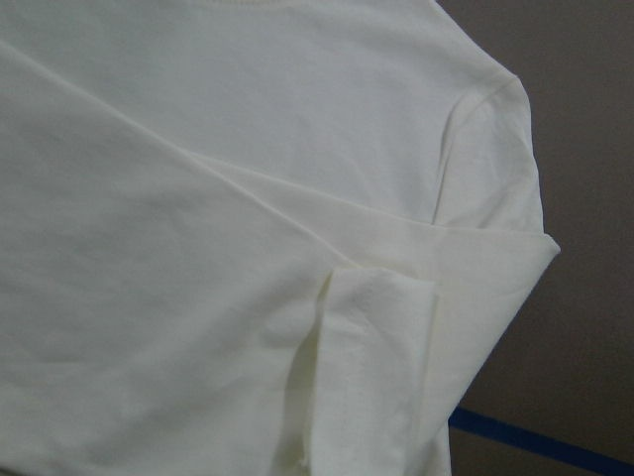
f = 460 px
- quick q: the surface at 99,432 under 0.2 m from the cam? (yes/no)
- yes
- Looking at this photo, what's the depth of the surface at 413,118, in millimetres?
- Close to 250 mm.
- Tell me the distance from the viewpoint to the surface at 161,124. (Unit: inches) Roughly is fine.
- I'd say 8 in.
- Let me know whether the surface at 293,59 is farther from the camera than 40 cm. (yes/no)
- no
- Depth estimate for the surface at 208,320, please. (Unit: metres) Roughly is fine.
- Around 0.19 m.
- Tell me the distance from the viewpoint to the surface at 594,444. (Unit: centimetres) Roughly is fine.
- Somewhere near 25 cm.
